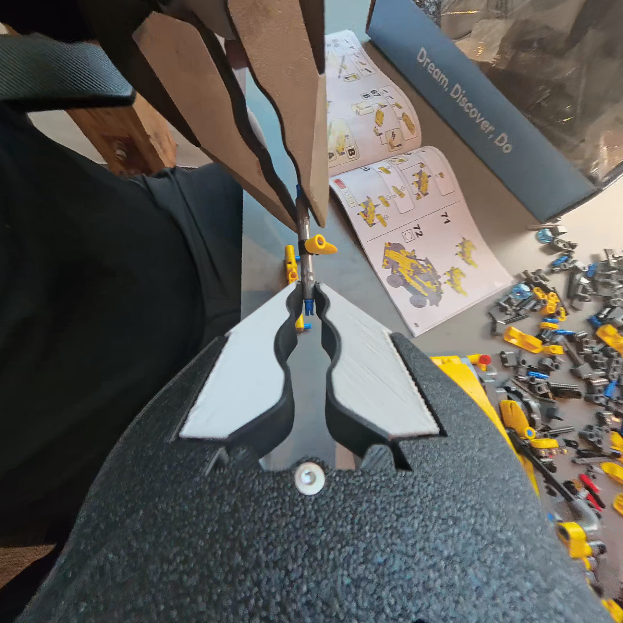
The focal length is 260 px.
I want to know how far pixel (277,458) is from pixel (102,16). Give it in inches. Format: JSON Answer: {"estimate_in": 10.0}
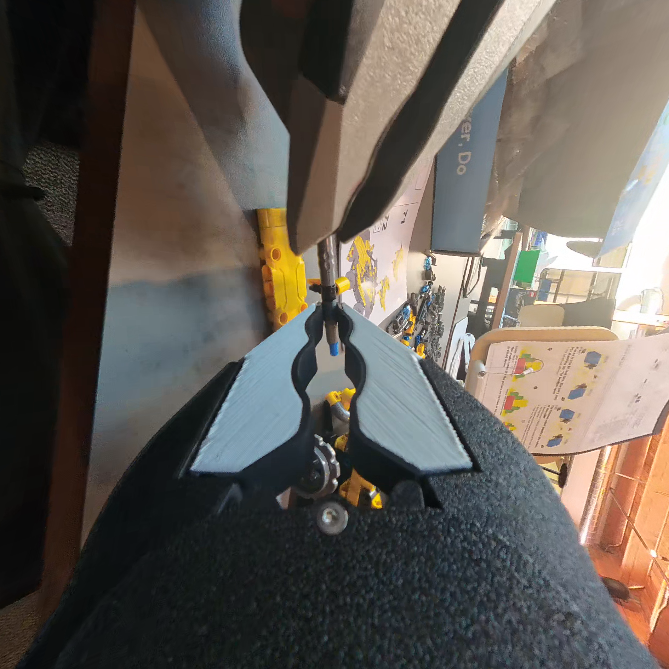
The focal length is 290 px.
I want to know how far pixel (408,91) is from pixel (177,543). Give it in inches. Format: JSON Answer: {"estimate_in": 4.4}
